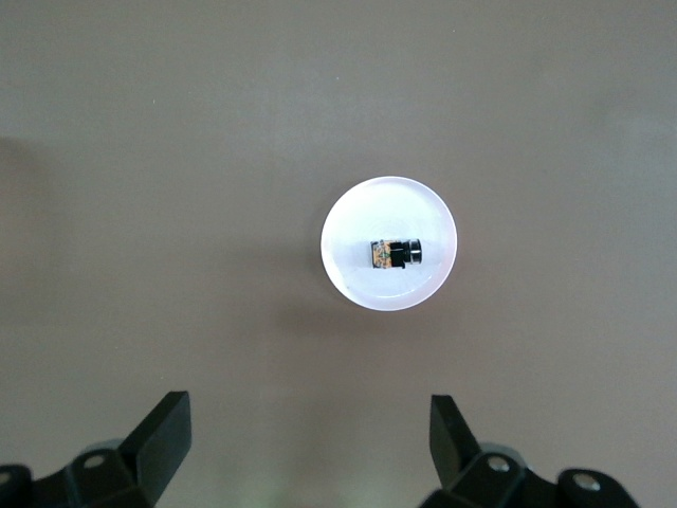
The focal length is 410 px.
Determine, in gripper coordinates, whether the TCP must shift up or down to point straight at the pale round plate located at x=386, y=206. Up.
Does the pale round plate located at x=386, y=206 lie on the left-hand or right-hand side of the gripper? Right.
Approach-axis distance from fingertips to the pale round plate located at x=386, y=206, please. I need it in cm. 41.1 centimetres.
